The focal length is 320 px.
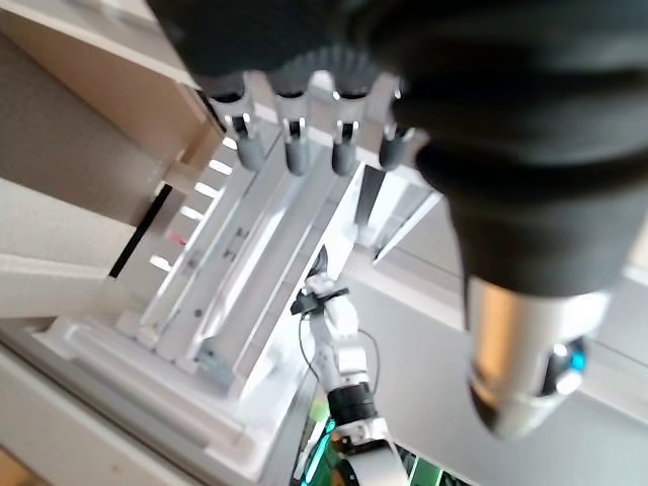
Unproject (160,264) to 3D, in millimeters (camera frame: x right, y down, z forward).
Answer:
(-223, 5, 419)

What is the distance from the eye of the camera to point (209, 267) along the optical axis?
406 millimetres

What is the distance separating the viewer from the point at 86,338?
363 millimetres

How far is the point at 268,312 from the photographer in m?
0.373

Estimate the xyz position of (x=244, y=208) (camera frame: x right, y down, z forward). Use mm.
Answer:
(-114, -70, 419)

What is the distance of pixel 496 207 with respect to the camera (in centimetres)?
6.1

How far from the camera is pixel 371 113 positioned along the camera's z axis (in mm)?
211

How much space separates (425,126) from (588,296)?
0.051 m

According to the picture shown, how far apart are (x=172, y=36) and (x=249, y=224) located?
0.340 m

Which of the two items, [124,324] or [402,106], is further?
[124,324]

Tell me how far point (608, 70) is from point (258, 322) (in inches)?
14.30

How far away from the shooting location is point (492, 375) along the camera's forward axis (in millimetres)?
96

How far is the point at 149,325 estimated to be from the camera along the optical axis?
0.392 meters

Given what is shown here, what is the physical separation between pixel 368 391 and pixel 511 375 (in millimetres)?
353

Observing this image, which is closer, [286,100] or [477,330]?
[477,330]

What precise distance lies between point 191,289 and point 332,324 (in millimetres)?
185

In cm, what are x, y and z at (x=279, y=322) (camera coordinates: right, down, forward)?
(-5.9, 7.0, 36.6)

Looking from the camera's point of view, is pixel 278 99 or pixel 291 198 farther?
pixel 291 198

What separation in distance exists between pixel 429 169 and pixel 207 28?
5.9 centimetres

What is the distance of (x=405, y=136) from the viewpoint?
149 millimetres

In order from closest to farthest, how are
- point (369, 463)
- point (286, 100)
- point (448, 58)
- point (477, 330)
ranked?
point (448, 58)
point (477, 330)
point (286, 100)
point (369, 463)

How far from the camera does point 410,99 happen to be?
0.065 metres

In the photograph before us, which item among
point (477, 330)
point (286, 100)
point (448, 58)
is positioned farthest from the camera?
point (286, 100)
